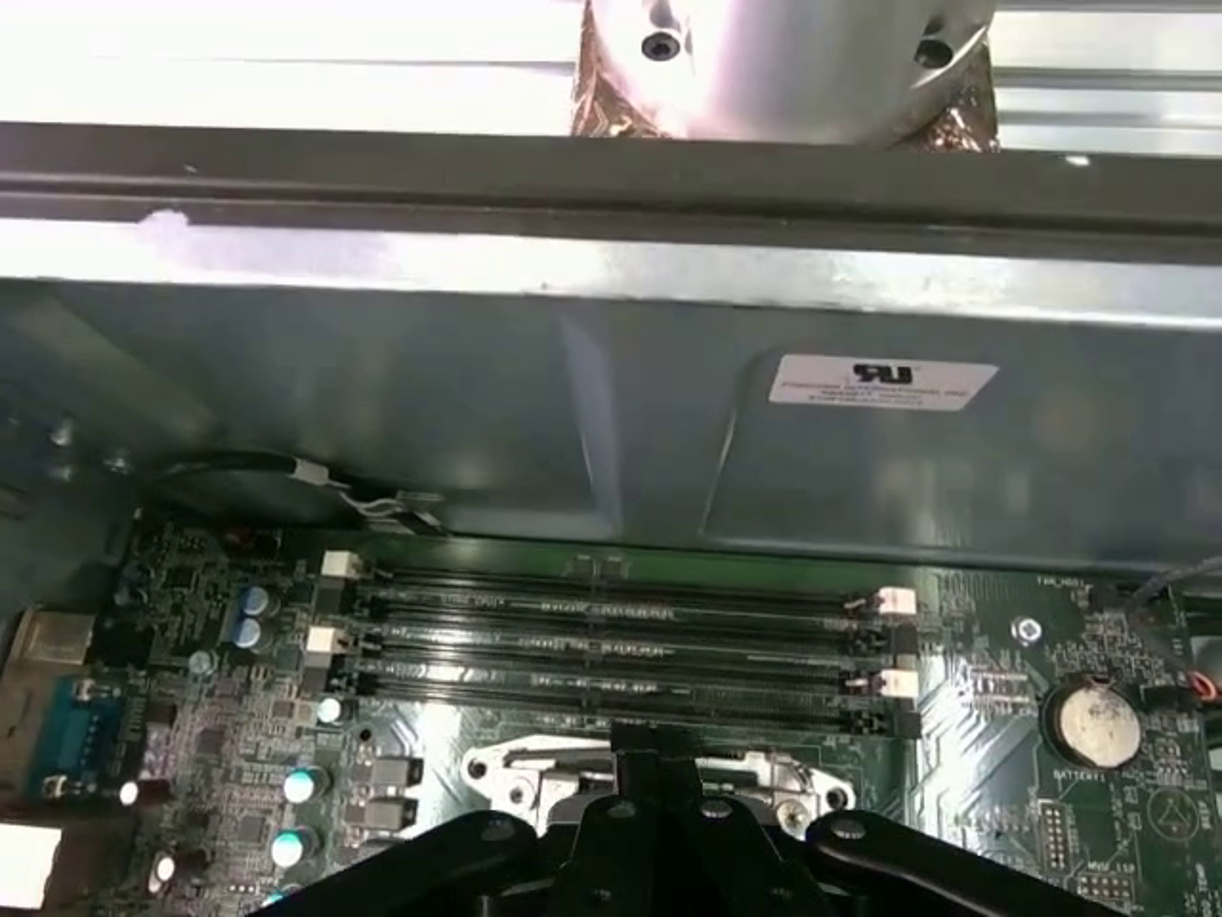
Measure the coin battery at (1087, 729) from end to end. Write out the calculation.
True size ≈ 2.3 cm
Edges: (1063, 759), (1118, 692)
Size in the image = √((1118 − 1063)² + (759 − 692)²) = 87 px
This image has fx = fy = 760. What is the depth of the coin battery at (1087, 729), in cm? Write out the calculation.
Depth = focal length × true size ÷ size in the image = 760 × 2.3 ÷ 87 = 20.1 cm
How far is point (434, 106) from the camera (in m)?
0.31
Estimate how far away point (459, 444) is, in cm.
15.8
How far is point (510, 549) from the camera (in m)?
0.22
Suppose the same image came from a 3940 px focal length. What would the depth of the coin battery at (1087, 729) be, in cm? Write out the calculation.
Depth = focal length × true size ÷ size in the image = 3940 × 2.3 ÷ 87 = 104.2 cm
